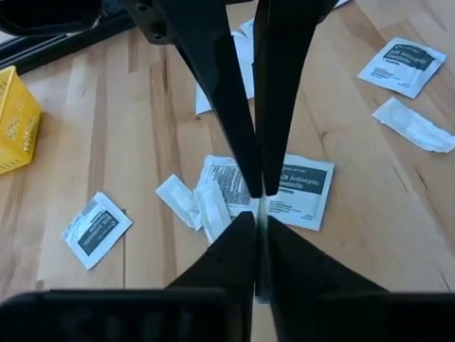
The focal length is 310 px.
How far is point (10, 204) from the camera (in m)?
0.32
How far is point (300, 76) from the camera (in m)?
0.10
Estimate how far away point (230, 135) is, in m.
0.10
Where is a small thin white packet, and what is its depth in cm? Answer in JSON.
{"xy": [393, 114], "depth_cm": 23.6}
